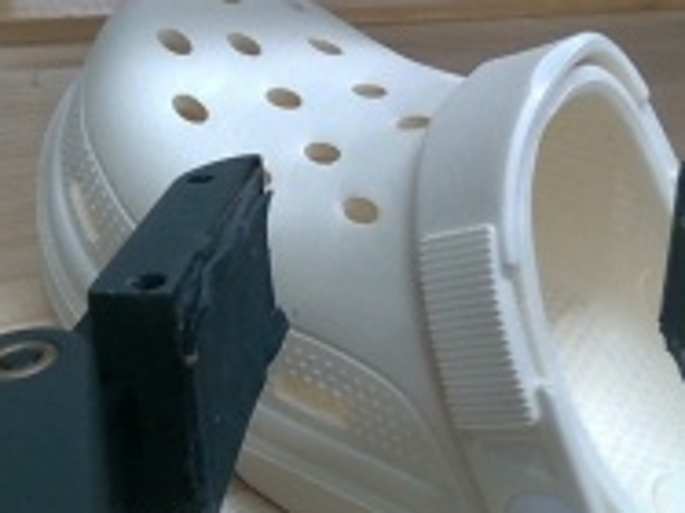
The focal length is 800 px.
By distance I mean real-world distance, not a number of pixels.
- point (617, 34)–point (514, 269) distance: 0.283 m
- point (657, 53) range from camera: 0.372 m
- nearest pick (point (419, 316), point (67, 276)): point (419, 316)
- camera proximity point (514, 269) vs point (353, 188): point (514, 269)
